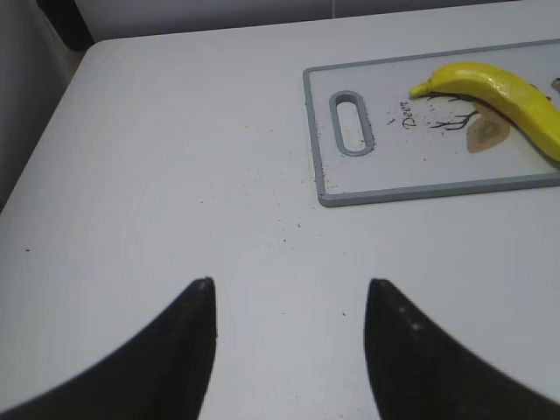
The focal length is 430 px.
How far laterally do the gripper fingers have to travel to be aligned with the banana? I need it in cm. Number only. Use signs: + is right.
22.4

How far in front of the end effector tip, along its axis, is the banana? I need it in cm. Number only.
37.4

